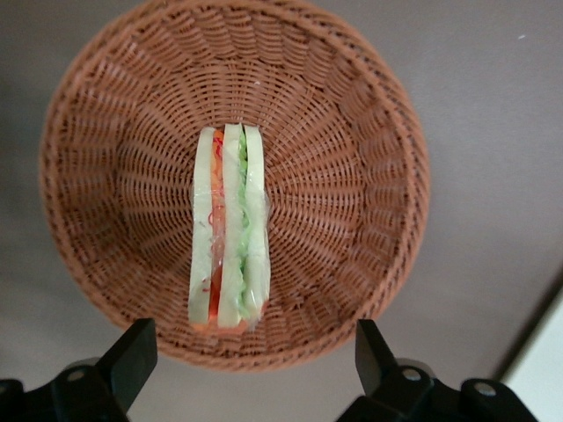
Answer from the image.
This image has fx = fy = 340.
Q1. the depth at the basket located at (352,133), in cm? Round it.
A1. around 28 cm

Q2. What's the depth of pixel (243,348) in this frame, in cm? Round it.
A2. around 30 cm

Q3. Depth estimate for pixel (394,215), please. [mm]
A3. around 263 mm

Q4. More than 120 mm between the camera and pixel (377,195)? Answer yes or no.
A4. yes

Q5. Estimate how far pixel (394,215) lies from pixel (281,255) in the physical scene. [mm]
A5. around 104 mm

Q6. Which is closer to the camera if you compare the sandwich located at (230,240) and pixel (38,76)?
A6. the sandwich located at (230,240)

